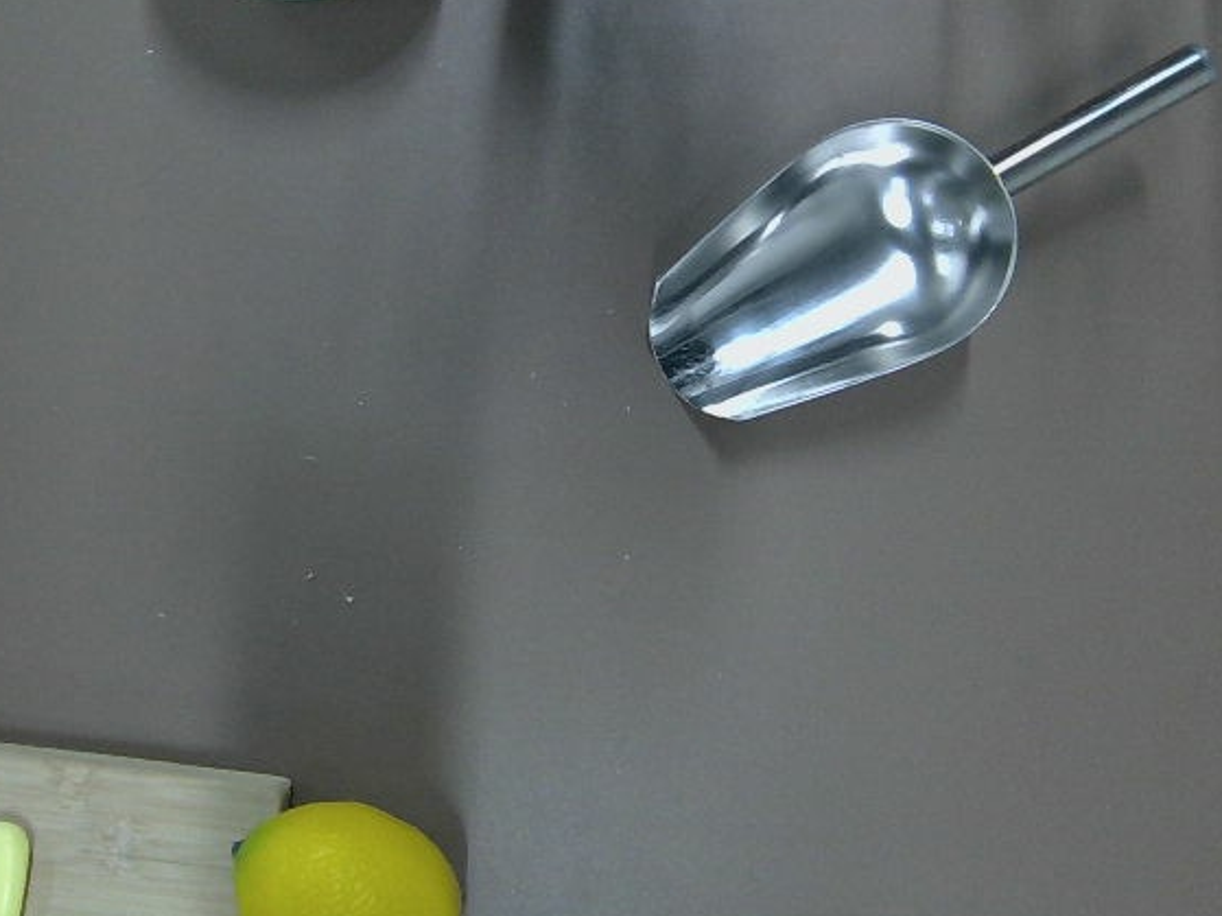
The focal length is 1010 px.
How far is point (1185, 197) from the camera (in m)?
0.44
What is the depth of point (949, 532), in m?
0.42
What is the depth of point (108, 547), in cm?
42.8
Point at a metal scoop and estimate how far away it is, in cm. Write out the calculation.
Location: (866, 259)
Edges: (889, 121), (987, 316)
Size in pixels = sqrt((987 - 889)^2 + (316 - 121)^2) = 218 px
Real size ≈ 8.7 cm
Distance from the camera = focal length * real size / size in pixels = 1010 * 8.7 / 218 = 40.3 cm
